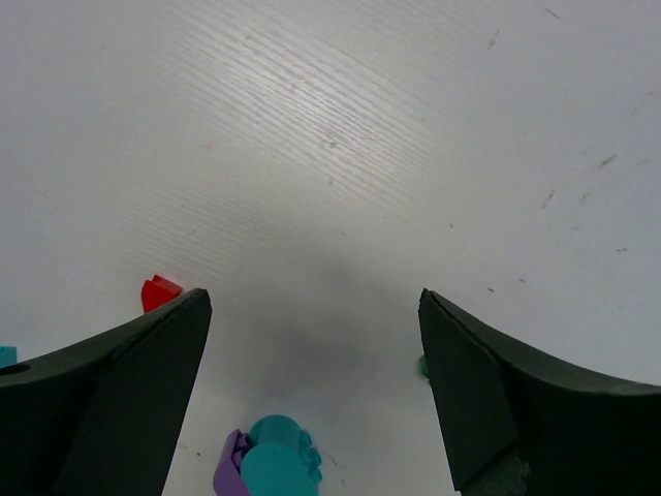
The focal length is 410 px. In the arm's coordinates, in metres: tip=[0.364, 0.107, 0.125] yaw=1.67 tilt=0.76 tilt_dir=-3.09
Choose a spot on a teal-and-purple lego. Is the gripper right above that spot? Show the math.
Teal-and-purple lego: pixel (271, 470)
Spot straight below the gripper: (313, 257)
Gap right in the picture ~ -0.026 m
Gap up in the picture ~ -0.130 m
Picture right, in the arm's axes = (cos(yaw), sin(yaw)) = (cos(1.67), sin(1.67)) = (-0.099, 0.995)
Picture up, in the arm's axes = (-sin(yaw), cos(yaw)) = (-0.995, -0.099)
Move = gap right * picture right + gap up * picture up = -0.026 * (-0.099, 0.995) + (-0.130) * (-0.995, -0.099) = (0.132, -0.013) m
Target = tip + move = (0.364, 0.107) + (0.132, -0.013) = (0.496, 0.094) m
Length of the move = sqrt(0.132**2 + (-0.013)**2) = 0.133 m
Lined up (within 0.02 m)? 0.133 >= 0.02, so no
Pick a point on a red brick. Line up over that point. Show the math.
Red brick: pixel (158, 295)
Spot straight below the gripper: (313, 257)
Gap right in the picture ~ -0.095 m
Gap up in the picture ~ -0.022 m
Picture right, in the arm's axes = (cos(yaw), sin(yaw)) = (cos(1.67), sin(1.67)) = (-0.099, 0.995)
Picture up, in the arm's axes = (-sin(yaw), cos(yaw)) = (-0.995, -0.099)
Move = gap right * picture right + gap up * picture up = -0.095 * (-0.099, 0.995) + (-0.022) * (-0.995, -0.099) = (0.031, -0.092) m
Target = tip + move = (0.364, 0.107) + (0.031, -0.092) = (0.395, 0.015) m
Length of the move = sqrt(0.031**2 + (-0.092)**2) = 0.097 m
Lined up before moving (within 0.02 m)? 0.097 >= 0.02, so no
